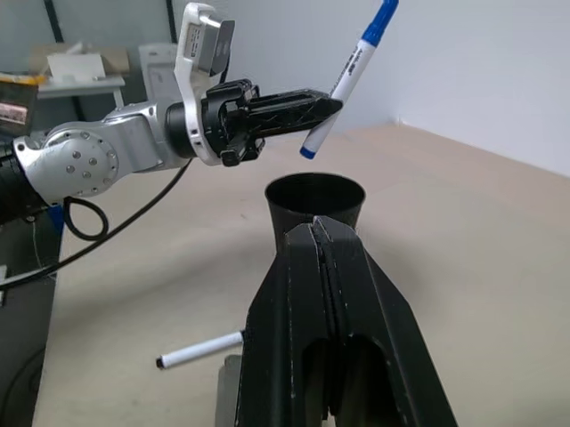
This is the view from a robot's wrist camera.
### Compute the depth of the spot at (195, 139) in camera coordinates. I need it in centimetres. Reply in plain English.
It's about 25 centimeters away.

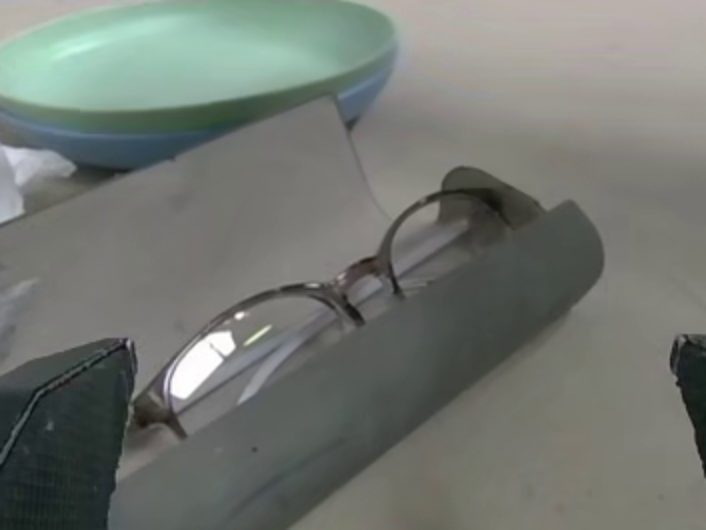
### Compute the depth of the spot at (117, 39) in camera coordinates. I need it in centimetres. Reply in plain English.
It's about 44 centimeters away.

